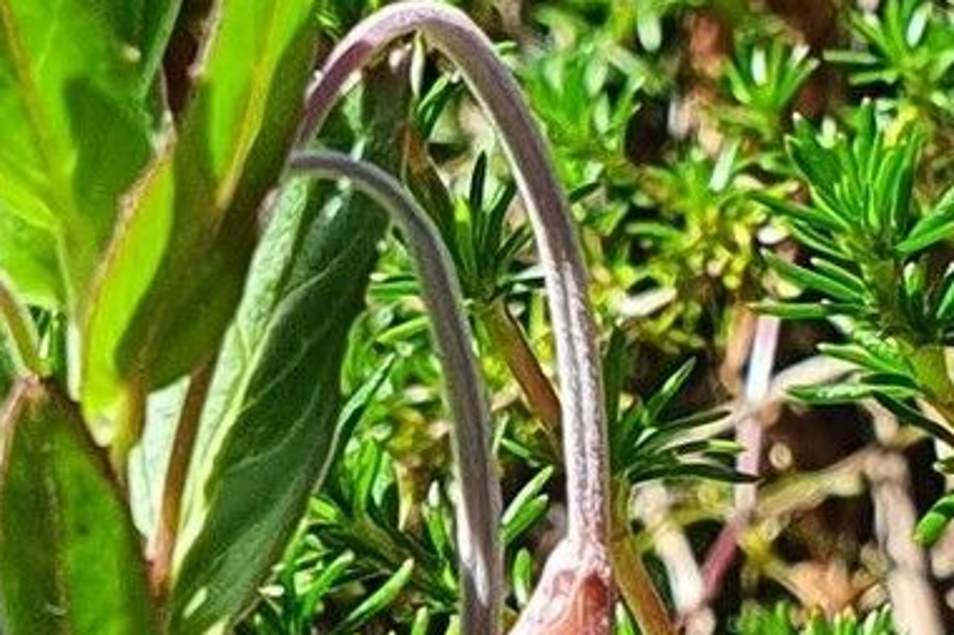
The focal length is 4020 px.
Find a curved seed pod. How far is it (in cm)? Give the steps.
Location: (538, 207)
Edge pixels: (407, 1), (608, 538)
Apparent span = √((608 - 407)² + (538 - 1)²) = 573 px
Real span ≈ 2.8 cm
Distance from the camera = focal length · real span / apparent span = 4020 · 2.8 / 573 = 19.6 cm
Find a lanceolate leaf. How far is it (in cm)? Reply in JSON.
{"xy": [227, 121], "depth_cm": 19.5}
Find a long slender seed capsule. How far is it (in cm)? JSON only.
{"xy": [478, 535], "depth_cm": 19.3}
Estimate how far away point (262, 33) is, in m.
0.19
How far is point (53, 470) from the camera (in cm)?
18.0
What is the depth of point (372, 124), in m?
0.22
